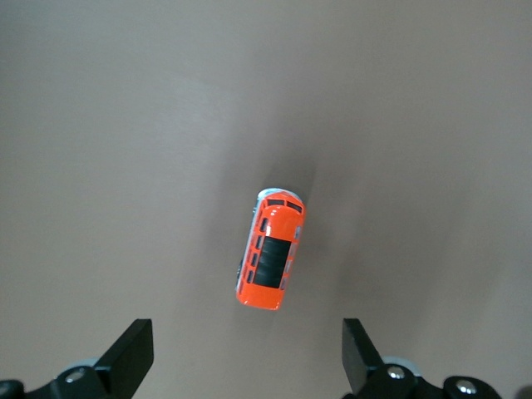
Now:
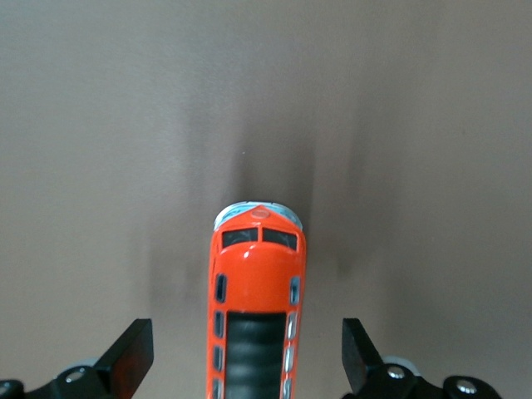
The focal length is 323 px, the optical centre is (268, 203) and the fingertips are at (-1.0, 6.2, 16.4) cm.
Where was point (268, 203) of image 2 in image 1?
[288, 191]
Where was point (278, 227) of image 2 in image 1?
[293, 202]
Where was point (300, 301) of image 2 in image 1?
[299, 239]
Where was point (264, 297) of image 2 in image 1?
[283, 232]
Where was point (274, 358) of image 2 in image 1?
[282, 263]
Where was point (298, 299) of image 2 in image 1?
[297, 239]
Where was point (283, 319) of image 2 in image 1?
[289, 244]
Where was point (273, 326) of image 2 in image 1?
[284, 246]
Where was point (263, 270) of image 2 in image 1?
[284, 219]
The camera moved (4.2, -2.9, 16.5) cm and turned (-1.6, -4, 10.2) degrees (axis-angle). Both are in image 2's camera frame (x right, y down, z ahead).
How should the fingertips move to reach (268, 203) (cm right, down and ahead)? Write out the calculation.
Same point in image 1: (288, 191)
Lens distortion: small
Without the rotation = (288, 191) rotated by (1.6, 4, -10.2) degrees = (307, 176)
Shift in x = 307 - 268 = 39 px
Pixels from centre = 307 - 268 = 39 px
Depth = (focal length × move right - pixels from centre × move ahead) / shift = (323 × 4.2 - 39 × 16.5) / 39 = (1356.6 - 643.5) / 39 = 713.1 / 39 = 18.3 cm
Right of the camera = (x - centre x) × depth / focal length = (268 - 268) × 18.3 / 323 = 0.0 cm
Down from the camera = (y - centre y) × depth / focal length = (203 - 203) × 18.3 / 323 = 0.0 cm
From the fingertips = (right, down, depth) - fingertips = (0.0, 0.0, 18.3) - (-1.0, 6.2, 16.4) = (1.0, -6.2, 1.9) cm
Would the fingertips close on that exact spot? no
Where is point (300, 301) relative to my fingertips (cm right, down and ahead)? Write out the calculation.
Same point in image 1: (299, 239)
Lens distortion: small
Without the rotation = (299, 239) rotated by (1.6, 4, -10.2) degrees = (327, 222)
Shift in y = 222 - 301 = -79 px
Pixels from centre = 222 - 203 = 19 px
Depth = (focal length × move down - pixels from centre × move ahead) / shift = (323 × (-2.9) - 19 × 16.5) / (-79) = (-936.7 - 313.5) / (-79) = -1250.2 / (-79) = 15.8 cm
Right of the camera = (x - centre x) × depth / focal length = (300 - 268) × 15.8 / 323 = 1.6 cm
Down from the camera = (y - centre y) × depth / focal length = (301 - 203) × 15.8 / 323 = 4.8 cm
From the fingertips = (right, down, depth) - fingertips = (1.6, 4.8, 15.8) - (-1.0, 6.2, 16.4) = (2.6, -1.4, -0.6) cm
Would the fingertips close on that exact spot? maybe
